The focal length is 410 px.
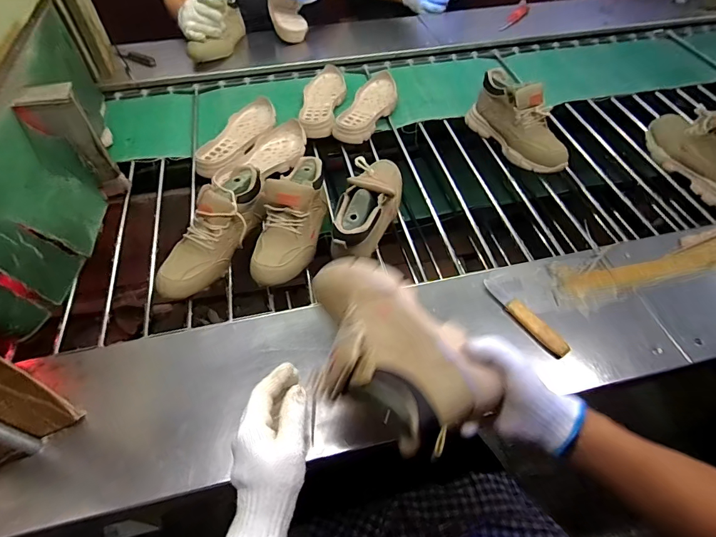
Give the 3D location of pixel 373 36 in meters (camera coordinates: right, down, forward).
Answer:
(0.051, -0.765, 1.341)

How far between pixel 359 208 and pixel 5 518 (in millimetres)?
621

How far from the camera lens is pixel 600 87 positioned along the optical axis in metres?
1.202

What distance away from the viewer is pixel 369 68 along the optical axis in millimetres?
1215

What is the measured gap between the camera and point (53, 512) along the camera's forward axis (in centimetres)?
52.3

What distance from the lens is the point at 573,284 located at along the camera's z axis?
692 mm

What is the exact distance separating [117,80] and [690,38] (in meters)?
1.838

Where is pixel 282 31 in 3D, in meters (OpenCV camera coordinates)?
(-0.224, -0.705, 1.210)

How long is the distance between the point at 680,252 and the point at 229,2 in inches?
50.67

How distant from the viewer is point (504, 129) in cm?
93.4

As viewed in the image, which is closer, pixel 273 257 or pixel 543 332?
pixel 543 332

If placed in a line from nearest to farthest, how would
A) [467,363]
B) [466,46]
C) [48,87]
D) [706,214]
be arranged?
[467,363]
[48,87]
[706,214]
[466,46]

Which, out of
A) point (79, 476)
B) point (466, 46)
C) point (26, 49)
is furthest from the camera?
point (466, 46)

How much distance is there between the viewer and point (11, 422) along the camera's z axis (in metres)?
0.489

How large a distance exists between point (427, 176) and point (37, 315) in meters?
1.112

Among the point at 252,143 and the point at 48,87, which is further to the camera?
the point at 252,143

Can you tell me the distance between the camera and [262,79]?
1.172 meters

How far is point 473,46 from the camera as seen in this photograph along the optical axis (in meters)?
1.290

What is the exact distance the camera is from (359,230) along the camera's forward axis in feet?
2.195

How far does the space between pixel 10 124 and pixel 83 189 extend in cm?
13.7

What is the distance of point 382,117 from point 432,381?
805mm

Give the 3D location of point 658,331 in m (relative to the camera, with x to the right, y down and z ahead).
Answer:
(0.477, 0.100, 0.645)
